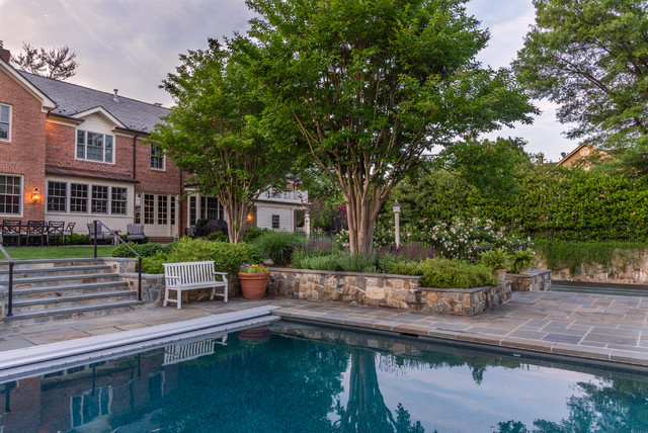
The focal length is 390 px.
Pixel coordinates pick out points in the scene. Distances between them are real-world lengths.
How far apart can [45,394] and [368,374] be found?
10.2ft

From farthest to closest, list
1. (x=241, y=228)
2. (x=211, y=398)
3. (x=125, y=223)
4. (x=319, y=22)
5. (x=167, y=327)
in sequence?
(x=125, y=223), (x=241, y=228), (x=319, y=22), (x=167, y=327), (x=211, y=398)

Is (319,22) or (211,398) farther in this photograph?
(319,22)

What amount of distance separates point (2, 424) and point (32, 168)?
15.4m

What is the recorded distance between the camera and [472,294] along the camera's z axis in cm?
661

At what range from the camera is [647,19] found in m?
13.7

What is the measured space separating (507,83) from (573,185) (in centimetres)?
761

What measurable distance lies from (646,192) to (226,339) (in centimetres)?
1362

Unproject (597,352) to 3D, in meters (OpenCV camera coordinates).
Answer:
(3.05, 1.52, 4.35)

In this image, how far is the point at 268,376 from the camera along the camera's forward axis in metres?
4.20

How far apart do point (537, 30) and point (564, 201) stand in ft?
27.1

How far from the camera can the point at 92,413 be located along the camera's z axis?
321cm

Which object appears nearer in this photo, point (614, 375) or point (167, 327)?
point (614, 375)

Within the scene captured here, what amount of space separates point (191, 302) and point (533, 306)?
6.76 metres

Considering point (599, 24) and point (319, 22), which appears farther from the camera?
point (599, 24)

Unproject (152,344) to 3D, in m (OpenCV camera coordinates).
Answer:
(-2.26, 1.69, 5.14)

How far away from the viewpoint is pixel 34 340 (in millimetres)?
4934

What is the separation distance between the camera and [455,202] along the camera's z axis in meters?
15.3

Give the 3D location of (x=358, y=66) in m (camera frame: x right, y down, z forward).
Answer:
(0.65, -2.82, 7.30)

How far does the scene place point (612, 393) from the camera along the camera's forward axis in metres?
3.64

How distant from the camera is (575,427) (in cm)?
303

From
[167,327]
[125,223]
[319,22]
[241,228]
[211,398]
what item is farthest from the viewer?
[125,223]

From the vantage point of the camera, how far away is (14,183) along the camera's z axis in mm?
14734
